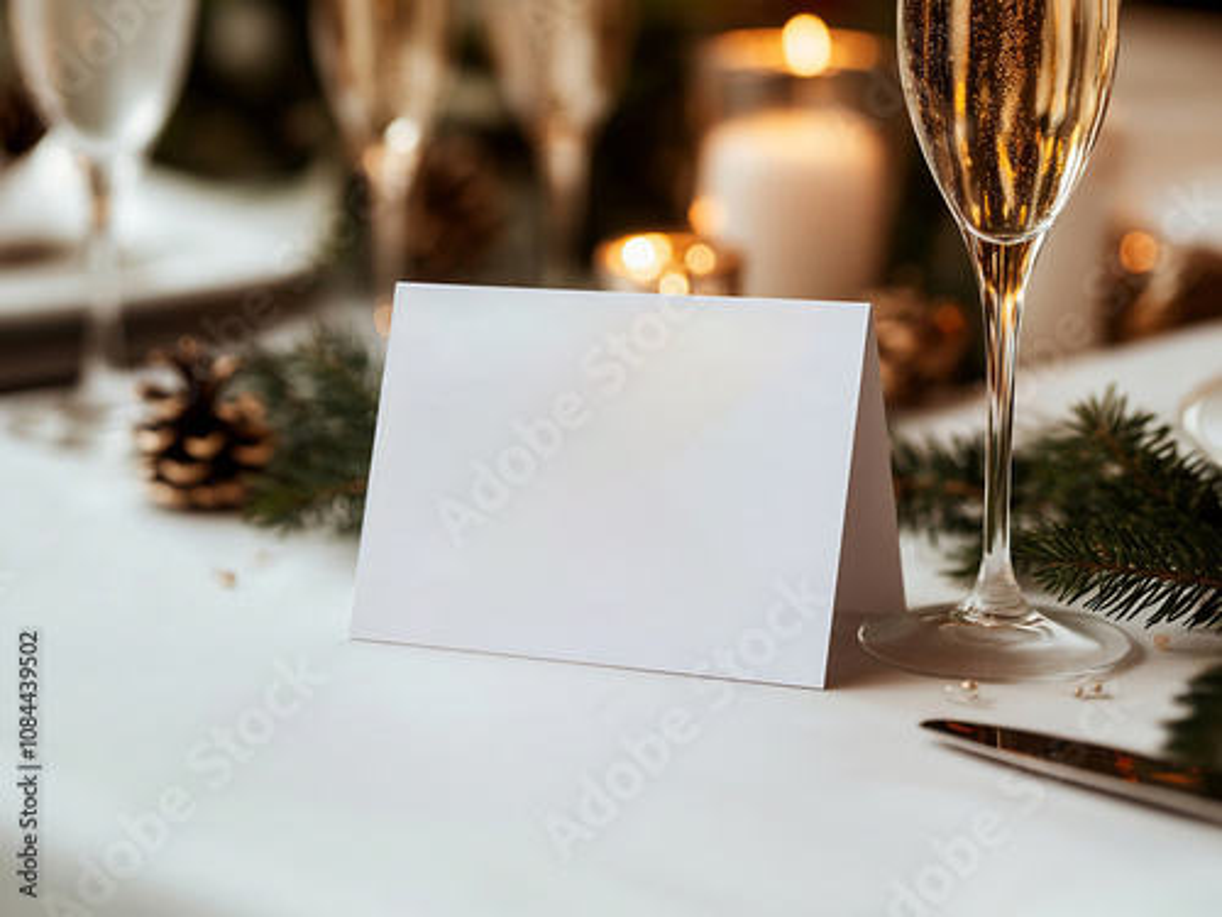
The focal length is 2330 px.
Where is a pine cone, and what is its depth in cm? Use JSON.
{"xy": [201, 434], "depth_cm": 66.6}
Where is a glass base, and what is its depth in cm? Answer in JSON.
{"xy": [995, 644], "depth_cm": 52.5}
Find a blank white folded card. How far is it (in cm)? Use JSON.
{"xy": [626, 480], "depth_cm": 53.3}
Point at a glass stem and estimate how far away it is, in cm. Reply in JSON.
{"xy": [998, 434], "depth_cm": 51.9}
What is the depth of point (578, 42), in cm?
91.9
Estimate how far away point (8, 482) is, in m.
0.684
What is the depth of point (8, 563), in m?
0.603
